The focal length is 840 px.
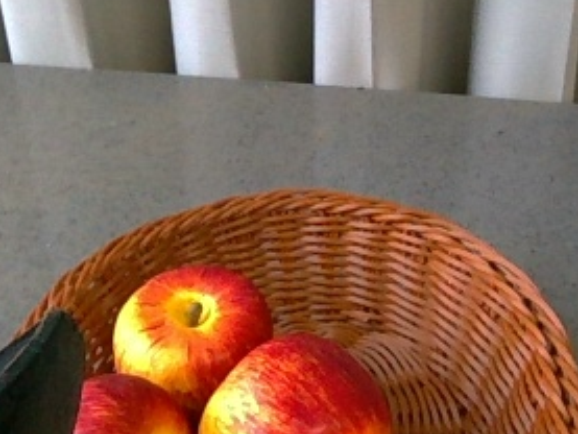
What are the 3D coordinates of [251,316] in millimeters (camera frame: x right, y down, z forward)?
(-16, 42, 362)

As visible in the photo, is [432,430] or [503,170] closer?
[432,430]

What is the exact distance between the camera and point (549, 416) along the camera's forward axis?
0.32 meters

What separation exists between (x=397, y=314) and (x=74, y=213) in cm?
24.2

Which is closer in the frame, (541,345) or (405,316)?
(541,345)

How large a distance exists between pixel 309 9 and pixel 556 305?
351 mm

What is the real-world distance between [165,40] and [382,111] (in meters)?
0.22

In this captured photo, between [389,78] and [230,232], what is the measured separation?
29.7 centimetres

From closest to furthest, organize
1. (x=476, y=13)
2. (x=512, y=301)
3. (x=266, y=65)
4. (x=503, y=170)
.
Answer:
(x=512, y=301) → (x=503, y=170) → (x=476, y=13) → (x=266, y=65)

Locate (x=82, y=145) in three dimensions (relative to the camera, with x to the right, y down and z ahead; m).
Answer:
(-0.154, -0.055, 0.633)

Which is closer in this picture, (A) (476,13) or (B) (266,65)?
(A) (476,13)

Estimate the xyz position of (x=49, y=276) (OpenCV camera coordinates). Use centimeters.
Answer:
(-14.2, 3.5, 50.8)

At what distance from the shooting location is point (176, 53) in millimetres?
722

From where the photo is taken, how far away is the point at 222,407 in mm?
314

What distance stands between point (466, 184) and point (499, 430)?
250 millimetres

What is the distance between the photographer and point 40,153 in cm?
62.7

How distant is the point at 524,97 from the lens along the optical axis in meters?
0.68

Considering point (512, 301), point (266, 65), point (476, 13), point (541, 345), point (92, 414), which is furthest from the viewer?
point (266, 65)

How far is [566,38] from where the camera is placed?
63.7cm

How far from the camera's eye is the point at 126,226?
0.54 meters

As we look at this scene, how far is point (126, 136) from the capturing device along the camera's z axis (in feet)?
2.11

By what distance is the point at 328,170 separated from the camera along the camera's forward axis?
59.6cm

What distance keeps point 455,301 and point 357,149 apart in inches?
9.41
